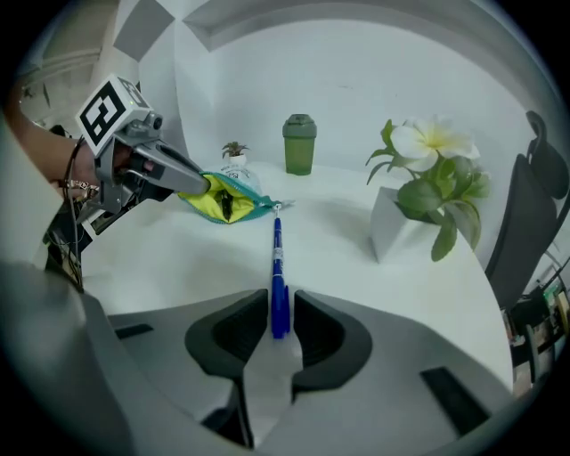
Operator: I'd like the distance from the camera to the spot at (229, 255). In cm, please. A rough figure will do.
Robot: 15 cm from the camera.
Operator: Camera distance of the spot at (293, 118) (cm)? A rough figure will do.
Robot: It's roughly 27 cm from the lens.
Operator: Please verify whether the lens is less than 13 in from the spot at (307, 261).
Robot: Yes.
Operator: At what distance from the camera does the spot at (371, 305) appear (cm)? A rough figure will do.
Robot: 10 cm from the camera.
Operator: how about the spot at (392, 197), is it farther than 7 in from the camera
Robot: No.
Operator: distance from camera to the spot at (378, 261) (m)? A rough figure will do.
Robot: Around 0.14 m.
